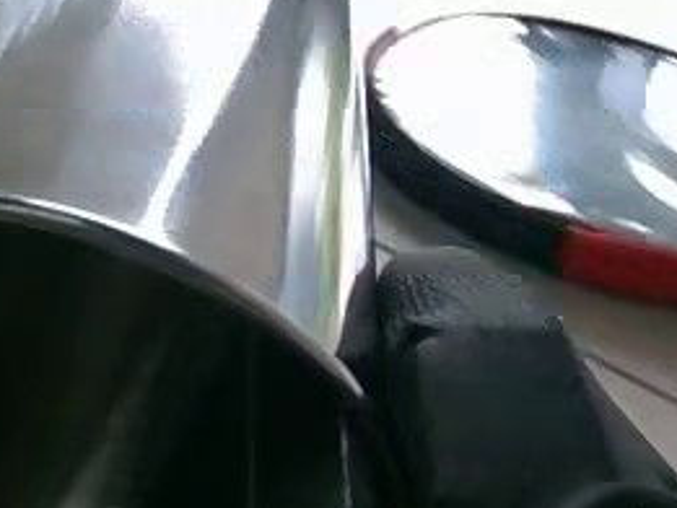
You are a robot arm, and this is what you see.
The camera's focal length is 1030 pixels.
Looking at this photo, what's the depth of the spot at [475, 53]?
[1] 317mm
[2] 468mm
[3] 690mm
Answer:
2
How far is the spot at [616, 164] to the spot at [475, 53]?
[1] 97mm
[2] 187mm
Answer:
1
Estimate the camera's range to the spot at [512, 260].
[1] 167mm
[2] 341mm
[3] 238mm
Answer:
2
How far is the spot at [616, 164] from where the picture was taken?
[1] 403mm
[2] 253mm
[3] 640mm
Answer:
1
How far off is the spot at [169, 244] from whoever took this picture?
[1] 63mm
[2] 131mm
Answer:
1
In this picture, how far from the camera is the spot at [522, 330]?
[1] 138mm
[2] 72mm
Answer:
2
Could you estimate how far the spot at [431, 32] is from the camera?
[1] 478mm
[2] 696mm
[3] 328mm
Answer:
1
